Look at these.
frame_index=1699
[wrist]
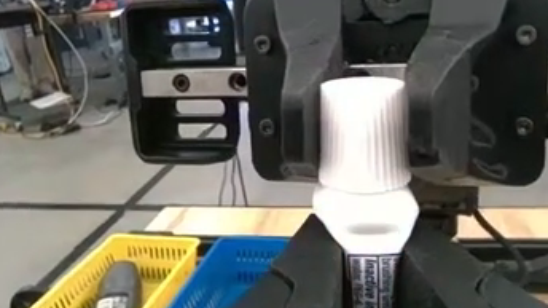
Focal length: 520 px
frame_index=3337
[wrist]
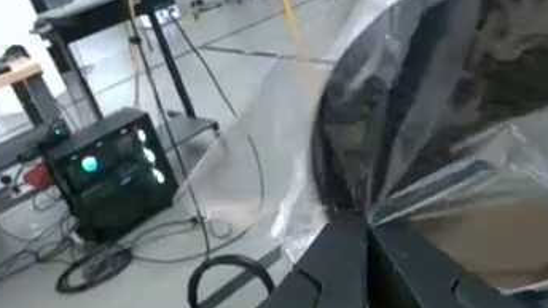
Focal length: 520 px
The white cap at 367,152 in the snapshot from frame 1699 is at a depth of 8.7 cm.
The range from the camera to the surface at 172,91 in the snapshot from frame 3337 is 365.6 cm.
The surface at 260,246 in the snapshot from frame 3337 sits 202.9 cm from the camera.
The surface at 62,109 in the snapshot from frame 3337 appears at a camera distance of 261.8 cm.
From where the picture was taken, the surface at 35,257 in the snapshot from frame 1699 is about 238.2 cm away.
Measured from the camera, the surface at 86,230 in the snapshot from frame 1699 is 256.0 cm away.
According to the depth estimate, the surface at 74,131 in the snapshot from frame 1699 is 400.1 cm from the camera.
